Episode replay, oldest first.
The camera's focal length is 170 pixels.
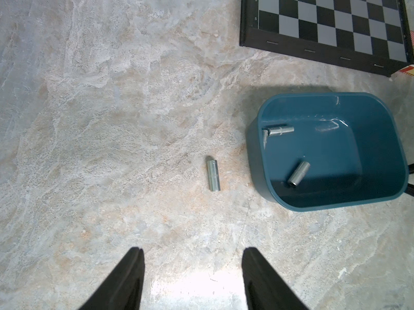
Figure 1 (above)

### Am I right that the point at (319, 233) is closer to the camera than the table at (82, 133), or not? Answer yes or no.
No

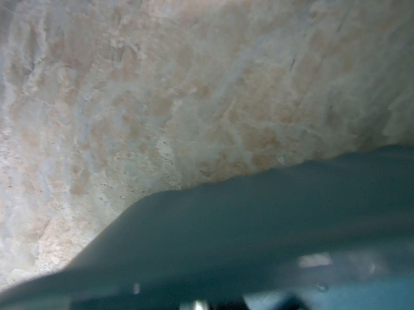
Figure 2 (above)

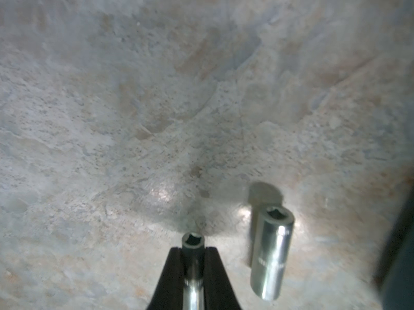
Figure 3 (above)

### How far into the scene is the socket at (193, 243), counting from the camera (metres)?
The z-distance from the camera to the socket at (193, 243) is 0.085 meters.

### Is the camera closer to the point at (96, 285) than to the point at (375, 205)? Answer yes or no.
No

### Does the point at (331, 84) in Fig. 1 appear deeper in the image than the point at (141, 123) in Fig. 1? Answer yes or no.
Yes

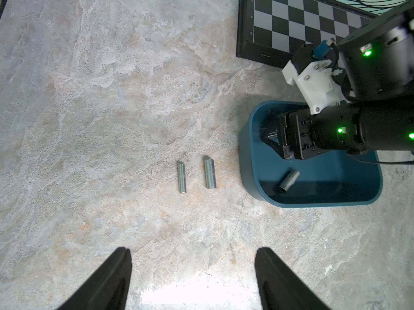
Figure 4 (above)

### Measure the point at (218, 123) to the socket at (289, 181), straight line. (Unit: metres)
Measured in 3D, the distance from the point at (218, 123) to the socket at (289, 181) is 0.164 meters.

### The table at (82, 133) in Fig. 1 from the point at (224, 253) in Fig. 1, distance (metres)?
The estimated distance from the point at (224, 253) in Fig. 1 to the table at (82, 133) in Fig. 1 is 0.286 meters.

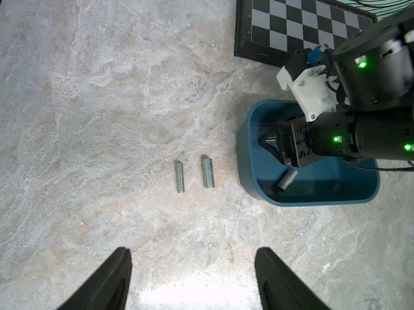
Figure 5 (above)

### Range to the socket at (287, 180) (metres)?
The camera is separated from the socket at (287, 180) by 0.333 meters.

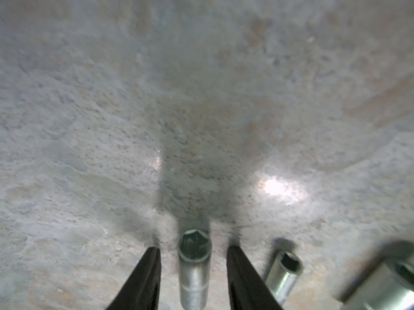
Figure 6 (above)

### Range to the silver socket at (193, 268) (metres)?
In camera coordinates, the silver socket at (193, 268) has a depth of 0.080 meters.

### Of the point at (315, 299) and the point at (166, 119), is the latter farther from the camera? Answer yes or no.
No

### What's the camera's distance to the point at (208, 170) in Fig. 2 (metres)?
The point at (208, 170) in Fig. 2 is at a depth of 0.090 meters.

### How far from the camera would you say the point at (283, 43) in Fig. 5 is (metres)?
From the look of it, the point at (283, 43) in Fig. 5 is 0.377 meters from the camera.

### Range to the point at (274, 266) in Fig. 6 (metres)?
The scene depth at the point at (274, 266) in Fig. 6 is 0.091 meters.

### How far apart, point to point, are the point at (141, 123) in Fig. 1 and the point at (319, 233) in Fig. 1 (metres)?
In the real scene, the point at (141, 123) in Fig. 1 and the point at (319, 233) in Fig. 1 are separated by 0.354 meters, point to point.

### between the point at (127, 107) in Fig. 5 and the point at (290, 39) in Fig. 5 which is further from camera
Of the point at (127, 107) in Fig. 5 and the point at (290, 39) in Fig. 5, the more remote from the camera is the point at (290, 39) in Fig. 5.

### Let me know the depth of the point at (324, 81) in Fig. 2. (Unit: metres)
The distance between the lens and the point at (324, 81) in Fig. 2 is 0.083 meters.

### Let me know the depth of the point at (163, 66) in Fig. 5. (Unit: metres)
The z-distance from the camera to the point at (163, 66) in Fig. 5 is 0.337 meters.

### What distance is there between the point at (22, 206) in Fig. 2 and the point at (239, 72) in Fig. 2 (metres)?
From the point at (22, 206) in Fig. 2 to the point at (239, 72) in Fig. 2 it is 0.137 meters.

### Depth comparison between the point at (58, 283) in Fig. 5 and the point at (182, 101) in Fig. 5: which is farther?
Between the point at (58, 283) in Fig. 5 and the point at (182, 101) in Fig. 5, the object deeper in the scene is the point at (182, 101) in Fig. 5.

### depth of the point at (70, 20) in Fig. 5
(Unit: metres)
The point at (70, 20) in Fig. 5 sits 0.306 meters from the camera.

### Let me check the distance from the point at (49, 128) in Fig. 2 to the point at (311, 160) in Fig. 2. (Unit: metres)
The point at (49, 128) in Fig. 2 and the point at (311, 160) in Fig. 2 are 0.134 meters apart.

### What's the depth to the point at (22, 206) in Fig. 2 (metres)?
The photo places the point at (22, 206) in Fig. 2 at a depth of 0.092 meters.

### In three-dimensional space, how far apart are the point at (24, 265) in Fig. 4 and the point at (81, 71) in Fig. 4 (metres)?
Measured point to point, the point at (24, 265) in Fig. 4 and the point at (81, 71) in Fig. 4 are 0.292 meters apart.

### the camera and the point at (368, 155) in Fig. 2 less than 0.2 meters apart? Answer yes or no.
Yes

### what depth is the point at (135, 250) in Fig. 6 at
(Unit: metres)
The point at (135, 250) in Fig. 6 lies at roughly 0.098 meters from the camera.

